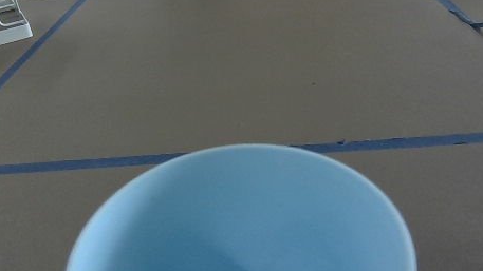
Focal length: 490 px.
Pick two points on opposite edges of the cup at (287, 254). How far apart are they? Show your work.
Actual size ≈ 7.9 cm
Endpoints: (71, 254), (414, 254)
Apparent size = 414 - 71 = 343 px
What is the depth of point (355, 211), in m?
0.13
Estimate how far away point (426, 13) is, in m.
0.46
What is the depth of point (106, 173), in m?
0.29
